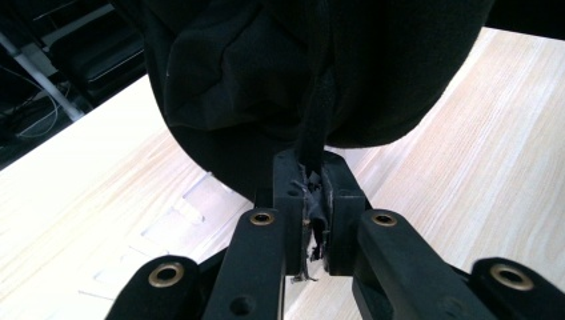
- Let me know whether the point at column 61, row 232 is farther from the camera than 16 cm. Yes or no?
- yes
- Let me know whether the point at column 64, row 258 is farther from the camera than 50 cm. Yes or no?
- no
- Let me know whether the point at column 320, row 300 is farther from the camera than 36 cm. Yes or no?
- no
